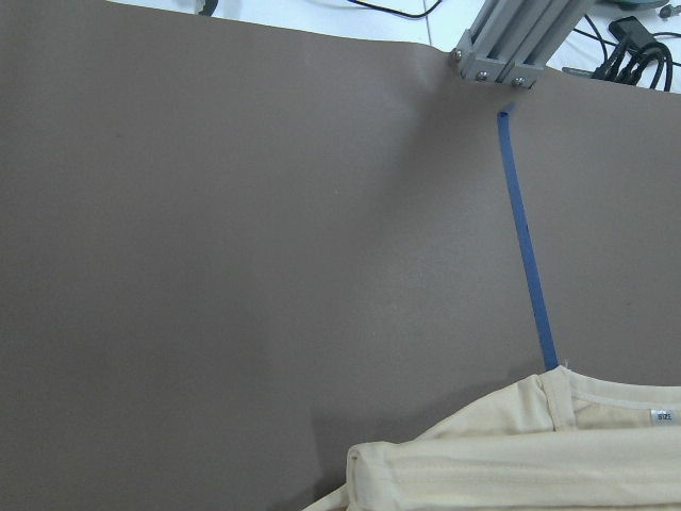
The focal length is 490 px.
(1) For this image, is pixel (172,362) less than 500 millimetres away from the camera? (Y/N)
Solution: Y
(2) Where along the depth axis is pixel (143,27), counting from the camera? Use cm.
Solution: ~35.3 centimetres
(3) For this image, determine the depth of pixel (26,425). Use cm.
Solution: ~23.7 centimetres
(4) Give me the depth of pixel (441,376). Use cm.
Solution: ~29.7 centimetres
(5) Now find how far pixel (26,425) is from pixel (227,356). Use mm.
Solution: ~100 millimetres
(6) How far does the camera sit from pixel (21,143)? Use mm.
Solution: ~296 millimetres
